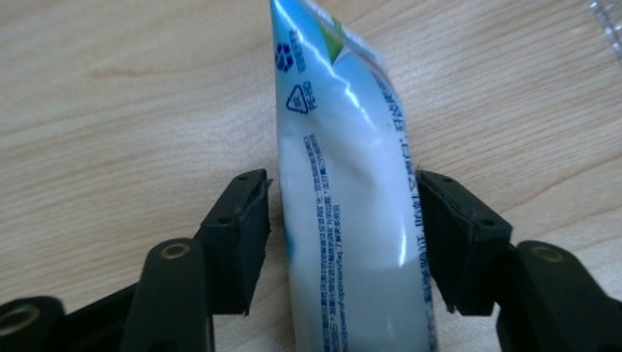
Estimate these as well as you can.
1. depth check: point 333,35 vs point 429,25, which is farther
point 429,25
2. Compare the depth of point 575,185 and point 480,222. Which is farther?
point 575,185
3. How far is point 81,16 from me, looking through this camera, in inches? Just the number.
5.2
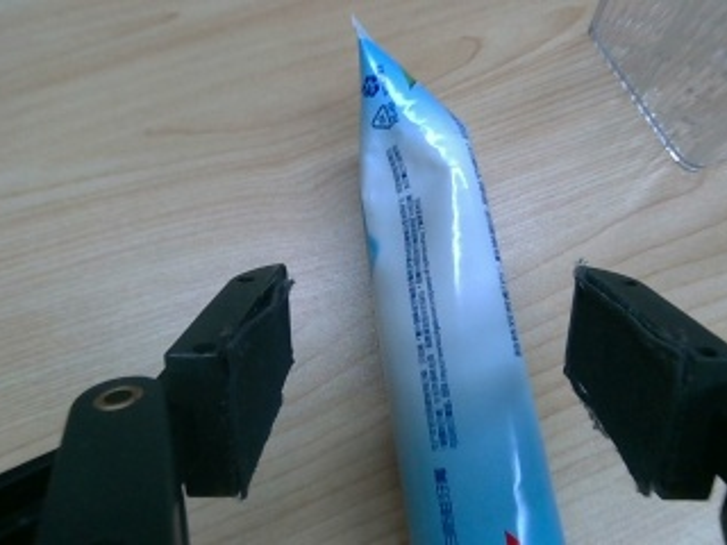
4. depth check: point 494,185 vs point 357,453, which is farther
point 494,185
5. How far is point 112,198 from me, looking through this camera, in inches? Just the number.
7.2
